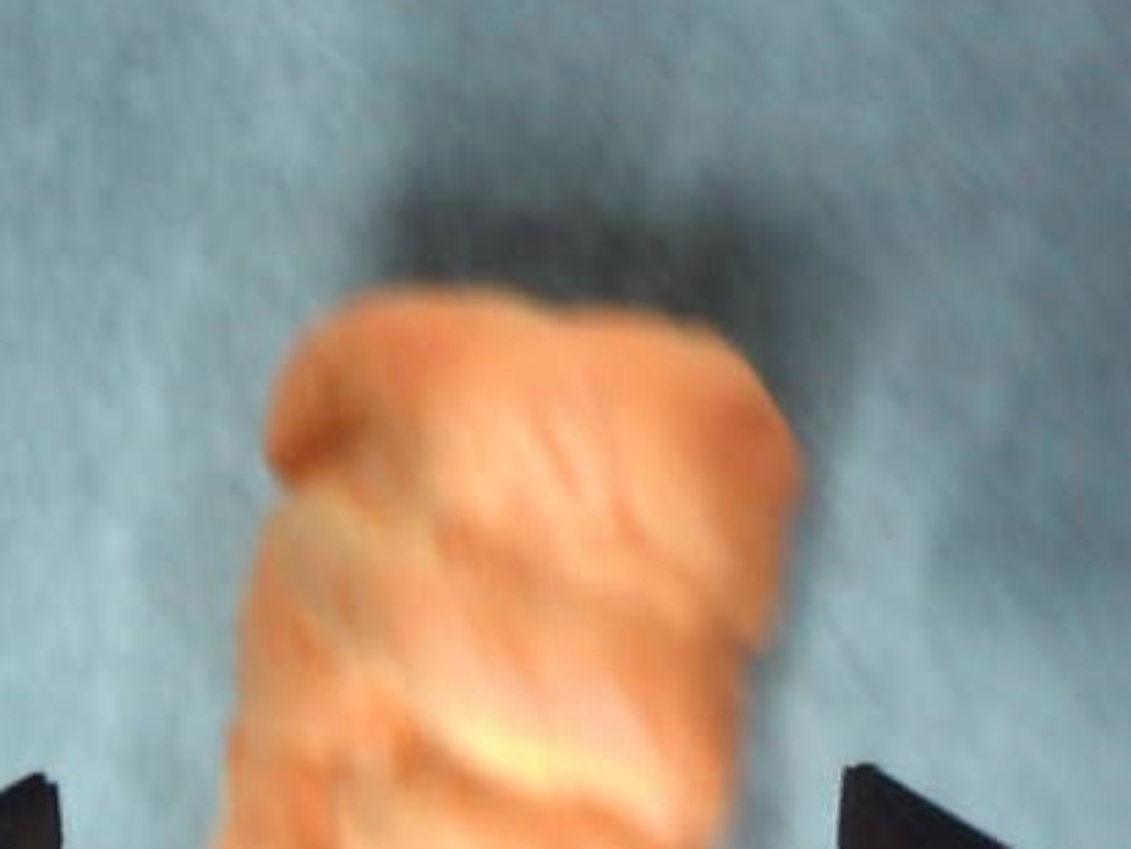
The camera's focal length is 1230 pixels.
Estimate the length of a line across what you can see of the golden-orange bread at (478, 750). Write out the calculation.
Actual span ≈ 5.4 cm
Opposite edges: (233, 716), (732, 786)
Apparent span = √((732 − 233)² + (786 − 716)²) = 504 px
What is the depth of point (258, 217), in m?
0.16
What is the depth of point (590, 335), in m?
0.12
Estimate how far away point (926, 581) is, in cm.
14.9
